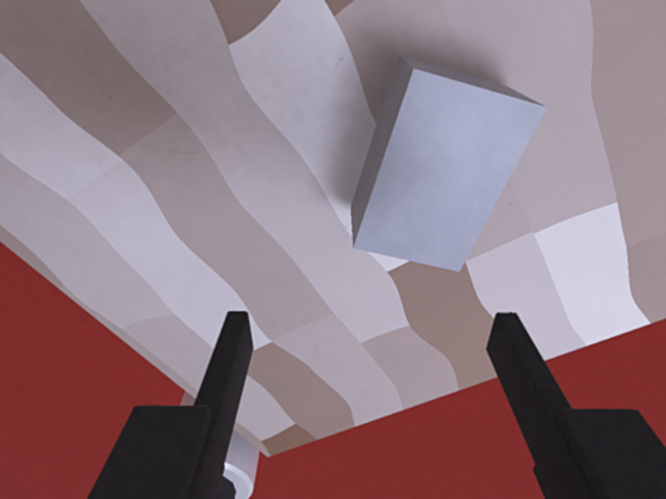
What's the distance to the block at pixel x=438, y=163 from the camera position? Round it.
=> Roughly 7 inches from the viewpoint.
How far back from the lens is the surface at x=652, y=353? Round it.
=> Maybe 60 inches.
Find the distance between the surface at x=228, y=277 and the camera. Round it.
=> 10 inches, roughly.
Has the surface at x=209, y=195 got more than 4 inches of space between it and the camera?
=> yes
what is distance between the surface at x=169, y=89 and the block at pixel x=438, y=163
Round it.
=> It comes to 5 inches.
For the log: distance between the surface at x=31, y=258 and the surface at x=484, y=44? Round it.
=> Just about 11 inches.
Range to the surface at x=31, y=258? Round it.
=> About 10 inches from the camera.
